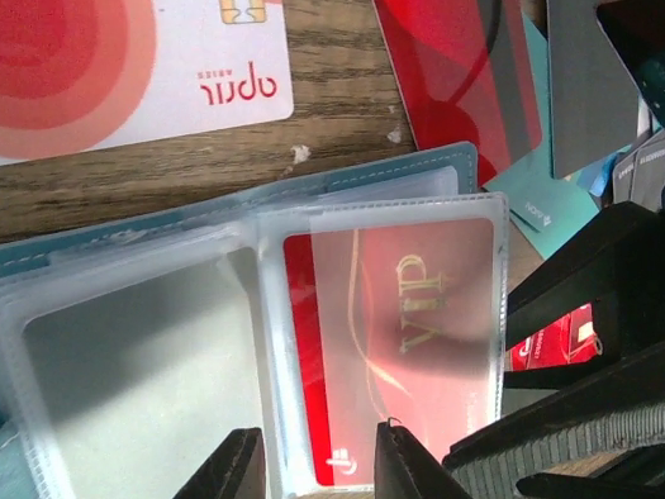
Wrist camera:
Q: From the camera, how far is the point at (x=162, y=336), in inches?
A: Maybe 4.2in.
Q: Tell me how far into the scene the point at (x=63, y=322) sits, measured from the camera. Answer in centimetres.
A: Roughly 9.2cm from the viewpoint.
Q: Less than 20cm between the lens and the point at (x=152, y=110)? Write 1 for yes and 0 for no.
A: 1
